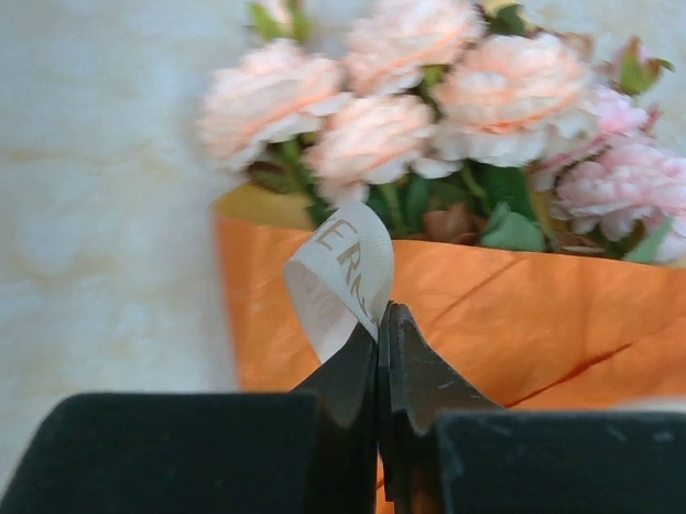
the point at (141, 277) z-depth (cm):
23.7
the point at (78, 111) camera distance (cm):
24.3
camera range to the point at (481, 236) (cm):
20.1
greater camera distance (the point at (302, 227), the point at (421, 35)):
point at (302, 227)
